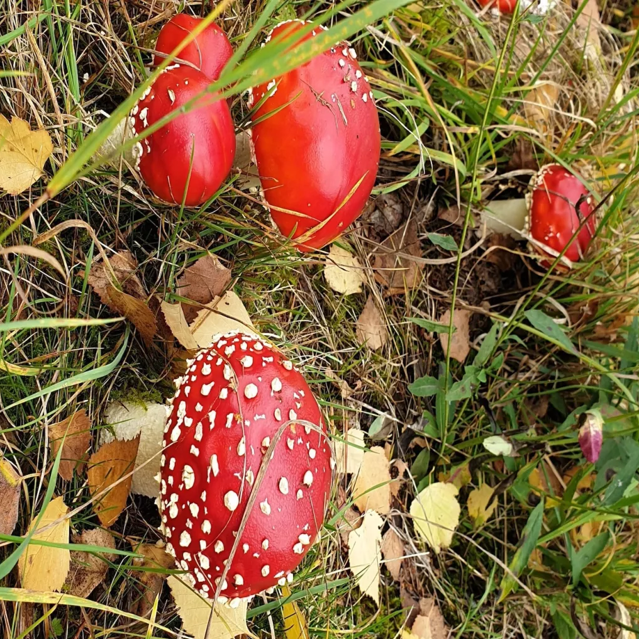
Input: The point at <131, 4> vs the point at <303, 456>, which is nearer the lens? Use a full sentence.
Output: Between the point at <131, 4> and the point at <303, 456>, the one closer to the camera is the point at <303, 456>.
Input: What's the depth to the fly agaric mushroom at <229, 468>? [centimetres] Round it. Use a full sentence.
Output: The fly agaric mushroom at <229, 468> has a depth from the camera of 30 cm.
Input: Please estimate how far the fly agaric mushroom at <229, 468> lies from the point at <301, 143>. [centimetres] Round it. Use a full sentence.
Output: From the fly agaric mushroom at <229, 468> to the point at <301, 143> it is 14 cm.
